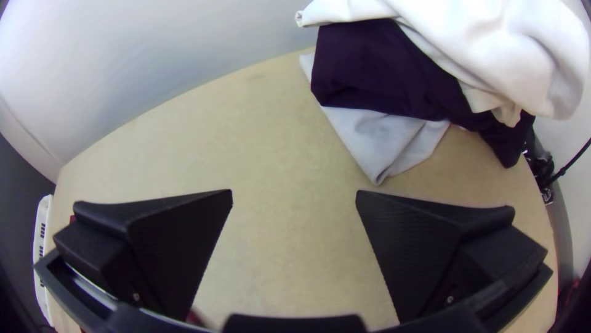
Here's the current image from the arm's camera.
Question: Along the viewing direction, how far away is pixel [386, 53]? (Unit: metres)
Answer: It's about 0.148 m away.

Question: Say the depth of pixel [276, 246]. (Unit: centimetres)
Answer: 17.4 cm from the camera.

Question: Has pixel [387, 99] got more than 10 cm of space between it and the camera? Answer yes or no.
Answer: yes

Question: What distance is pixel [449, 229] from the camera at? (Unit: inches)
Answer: 1.7 in.

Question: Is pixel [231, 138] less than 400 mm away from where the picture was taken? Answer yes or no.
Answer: yes

